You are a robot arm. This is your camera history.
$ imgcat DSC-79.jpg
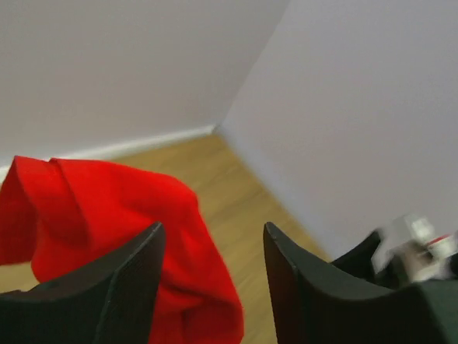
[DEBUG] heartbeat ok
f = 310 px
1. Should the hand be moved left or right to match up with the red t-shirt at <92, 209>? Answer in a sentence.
Measured against the claw, the red t-shirt at <92, 209> lies left.
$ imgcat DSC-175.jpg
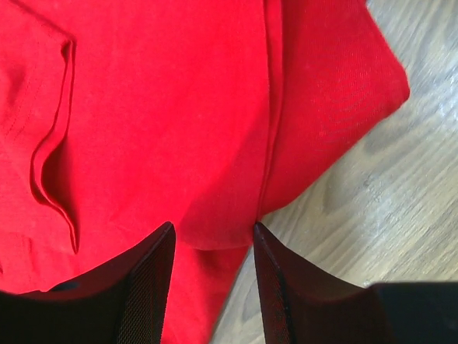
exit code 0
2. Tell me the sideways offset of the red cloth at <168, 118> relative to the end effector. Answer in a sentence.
Relative to the jaws, the side-to-side position of the red cloth at <168, 118> is 2.4 cm to the left.
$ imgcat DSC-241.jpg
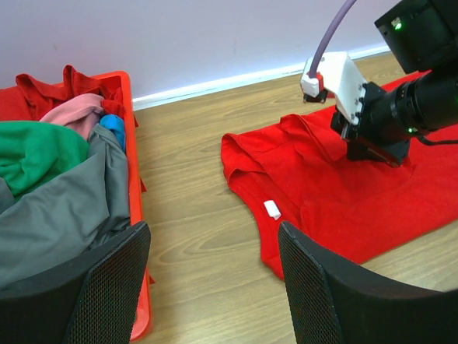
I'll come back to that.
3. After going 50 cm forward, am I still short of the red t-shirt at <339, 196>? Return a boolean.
false
